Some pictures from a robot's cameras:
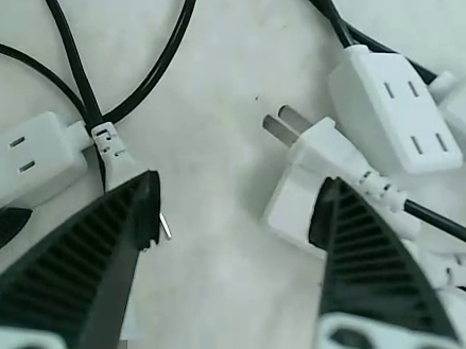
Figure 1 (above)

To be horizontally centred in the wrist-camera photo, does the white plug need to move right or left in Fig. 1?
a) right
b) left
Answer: b)
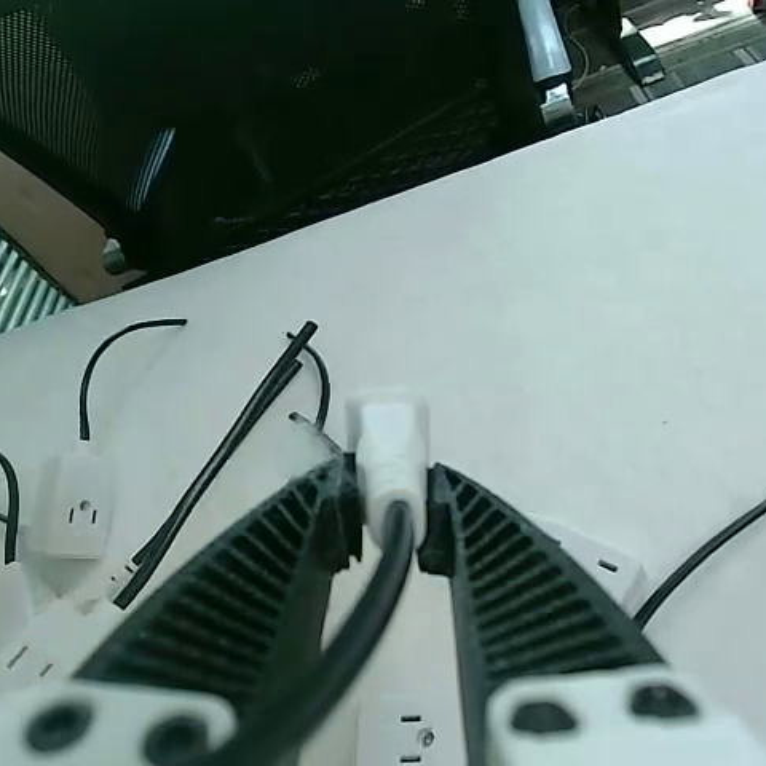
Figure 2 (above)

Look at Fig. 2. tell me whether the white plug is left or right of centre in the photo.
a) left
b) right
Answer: a)
